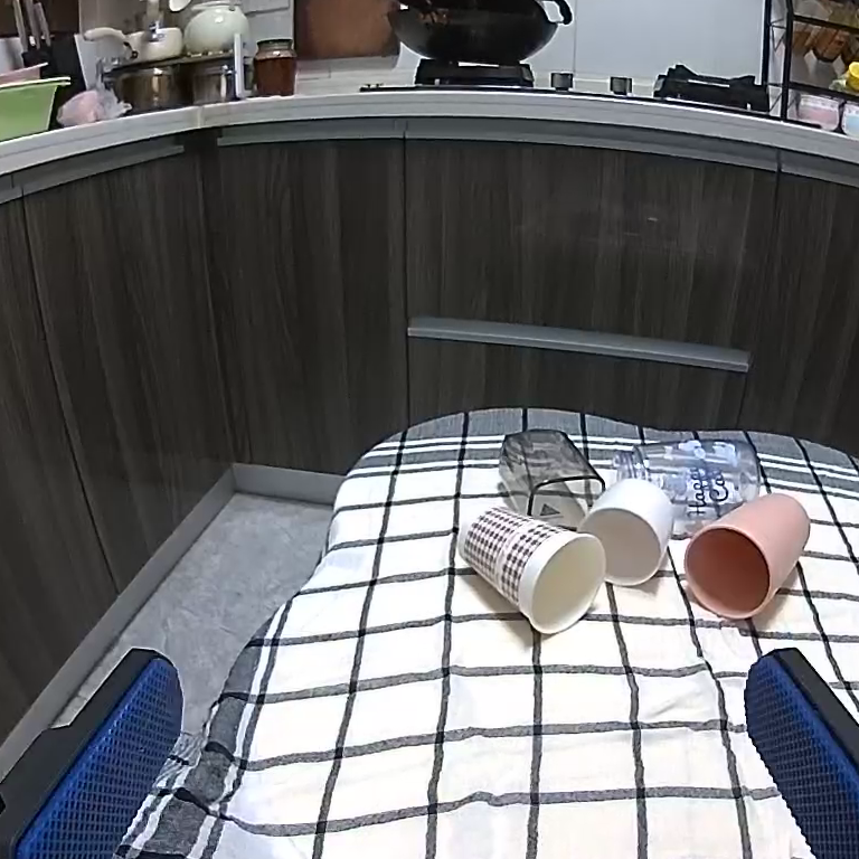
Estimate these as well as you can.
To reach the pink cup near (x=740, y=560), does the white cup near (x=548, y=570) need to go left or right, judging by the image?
right
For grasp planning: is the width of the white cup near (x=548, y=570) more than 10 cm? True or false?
false
